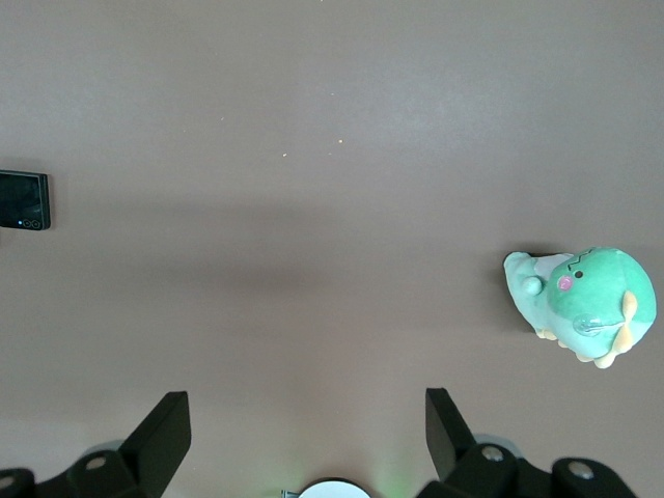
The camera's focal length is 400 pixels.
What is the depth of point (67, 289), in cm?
62.6
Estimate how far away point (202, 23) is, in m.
0.523
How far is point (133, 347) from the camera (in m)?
0.646
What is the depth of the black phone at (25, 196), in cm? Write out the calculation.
True size ≈ 8.3 cm
Edge pixels: (25, 172), (25, 228)
Size in pixels = 228 - 172 = 56 px
Depth = focal length · true size / size in pixels = 400 · 8.3 / 56 = 59.3 cm
